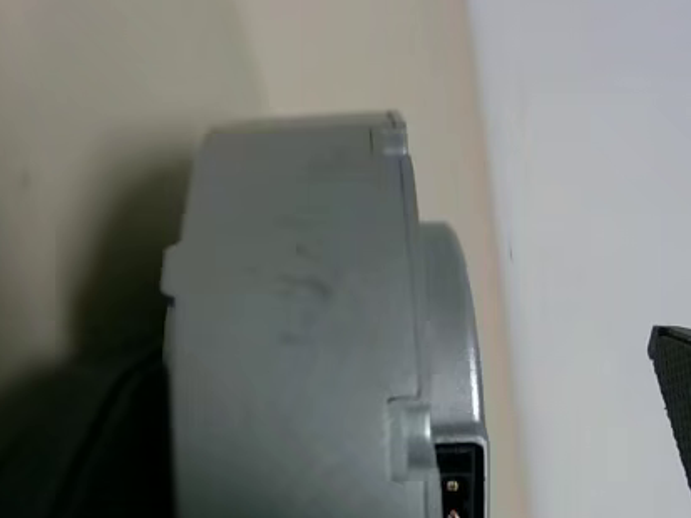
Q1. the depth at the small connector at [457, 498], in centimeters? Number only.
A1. 7.6

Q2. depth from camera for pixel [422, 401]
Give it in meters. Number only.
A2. 0.069

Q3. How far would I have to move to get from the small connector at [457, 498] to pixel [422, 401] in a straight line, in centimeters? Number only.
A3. 1.6

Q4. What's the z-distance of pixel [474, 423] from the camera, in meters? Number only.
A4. 0.075

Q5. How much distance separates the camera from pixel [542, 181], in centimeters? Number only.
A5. 54.0

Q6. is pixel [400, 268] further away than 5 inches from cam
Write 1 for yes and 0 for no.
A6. 0

